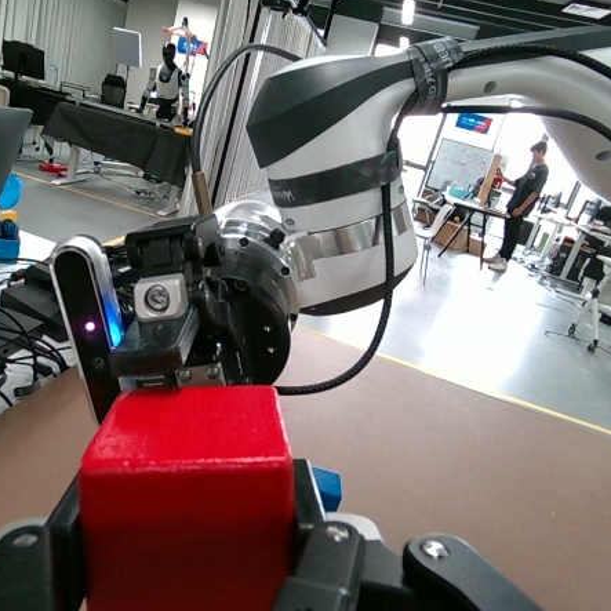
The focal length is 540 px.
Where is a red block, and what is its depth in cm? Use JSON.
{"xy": [188, 469], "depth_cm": 12.2}
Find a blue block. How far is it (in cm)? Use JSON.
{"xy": [328, 480], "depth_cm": 67.7}
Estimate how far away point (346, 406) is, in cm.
104.9
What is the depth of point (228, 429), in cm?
13.9
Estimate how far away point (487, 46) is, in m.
0.351
